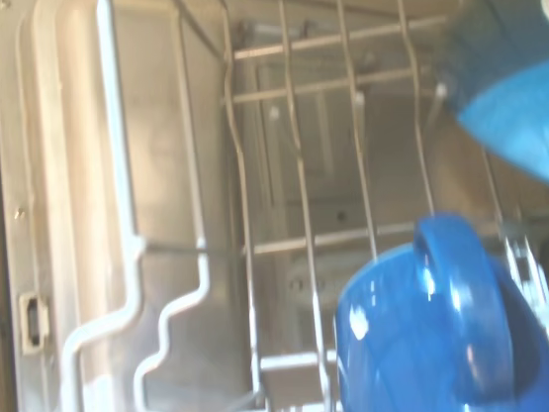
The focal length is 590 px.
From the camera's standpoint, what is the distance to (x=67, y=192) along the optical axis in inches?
13.49

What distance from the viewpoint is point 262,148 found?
1.331 ft

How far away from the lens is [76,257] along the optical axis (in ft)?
1.11

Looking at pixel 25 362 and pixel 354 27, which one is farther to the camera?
pixel 354 27

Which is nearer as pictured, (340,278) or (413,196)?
(340,278)

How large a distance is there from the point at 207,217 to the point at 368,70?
186mm

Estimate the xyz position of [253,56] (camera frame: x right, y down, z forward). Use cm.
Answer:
(-1.4, -10.2, 40.8)

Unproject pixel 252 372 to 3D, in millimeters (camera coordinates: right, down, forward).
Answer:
(-13, 104, 371)

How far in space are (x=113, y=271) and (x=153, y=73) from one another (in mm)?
124

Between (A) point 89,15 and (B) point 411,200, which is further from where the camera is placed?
(B) point 411,200

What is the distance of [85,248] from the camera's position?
1.117 feet

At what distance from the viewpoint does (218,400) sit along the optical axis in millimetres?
354

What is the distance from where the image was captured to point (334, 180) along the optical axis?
422mm

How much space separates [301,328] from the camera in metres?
0.38

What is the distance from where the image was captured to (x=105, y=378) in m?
0.33

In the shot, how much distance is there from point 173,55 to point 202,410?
217 mm

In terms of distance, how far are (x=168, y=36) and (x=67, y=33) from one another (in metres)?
0.06

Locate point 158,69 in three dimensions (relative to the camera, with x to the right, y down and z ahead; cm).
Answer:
(-7.2, -8.5, 37.4)

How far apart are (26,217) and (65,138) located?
1.97 inches

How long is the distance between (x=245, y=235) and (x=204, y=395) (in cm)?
10.0

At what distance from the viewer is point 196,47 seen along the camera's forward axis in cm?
38.6
